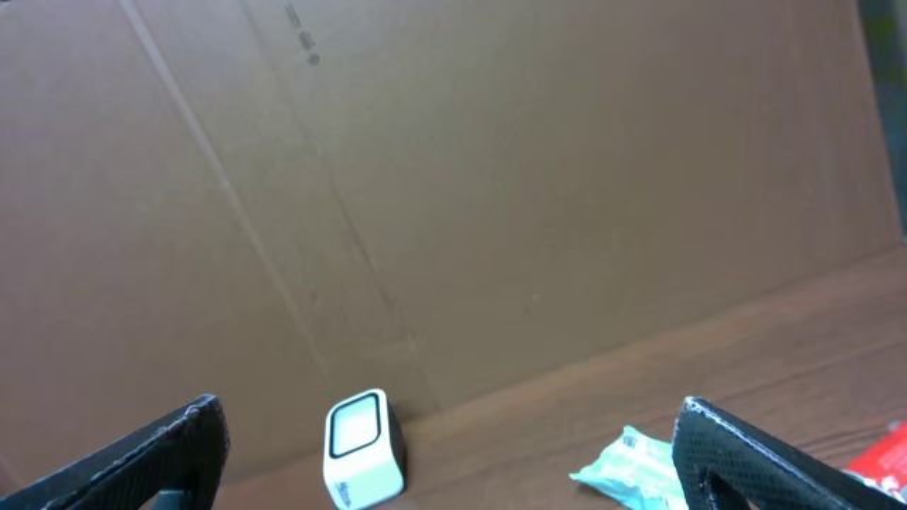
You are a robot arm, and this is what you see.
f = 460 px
The teal packet is positioned to the gripper's right.
To bring the jaws onto the teal packet vertically in the wrist view, the gripper should travel 281 millimetres down.
The forward offset of the teal packet from the gripper's fingertips along the gripper's pointing direction is 222 millimetres.
